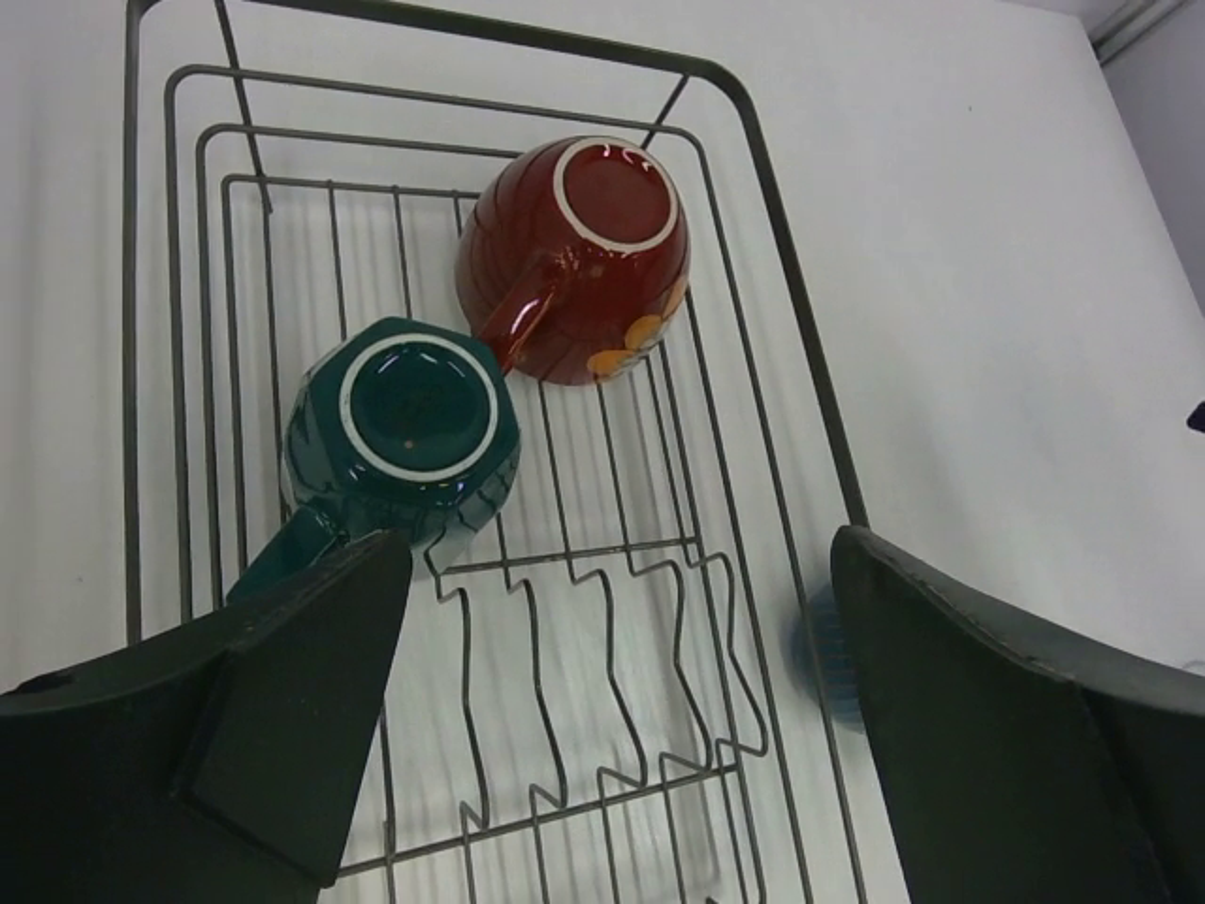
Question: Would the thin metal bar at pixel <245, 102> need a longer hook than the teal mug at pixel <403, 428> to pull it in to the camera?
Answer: yes

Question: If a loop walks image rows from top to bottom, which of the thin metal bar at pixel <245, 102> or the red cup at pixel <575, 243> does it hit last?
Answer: the red cup

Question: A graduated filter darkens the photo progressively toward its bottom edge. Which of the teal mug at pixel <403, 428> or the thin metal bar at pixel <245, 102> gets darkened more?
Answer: the teal mug

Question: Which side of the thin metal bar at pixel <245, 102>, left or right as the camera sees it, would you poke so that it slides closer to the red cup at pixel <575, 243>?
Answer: left

